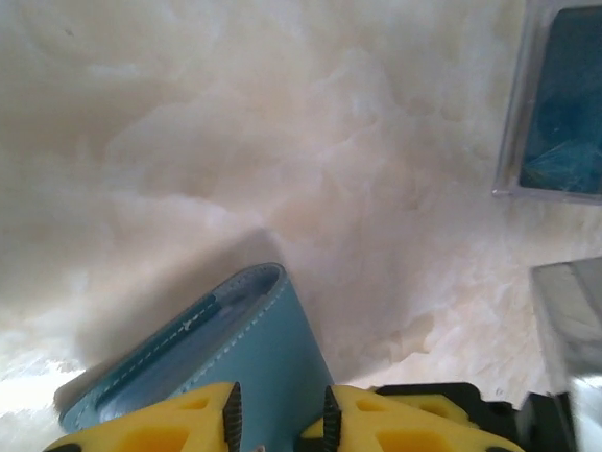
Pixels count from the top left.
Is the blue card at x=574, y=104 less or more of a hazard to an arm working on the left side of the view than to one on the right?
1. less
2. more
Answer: 1.
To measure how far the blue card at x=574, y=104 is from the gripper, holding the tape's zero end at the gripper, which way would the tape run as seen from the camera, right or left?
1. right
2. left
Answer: 1.
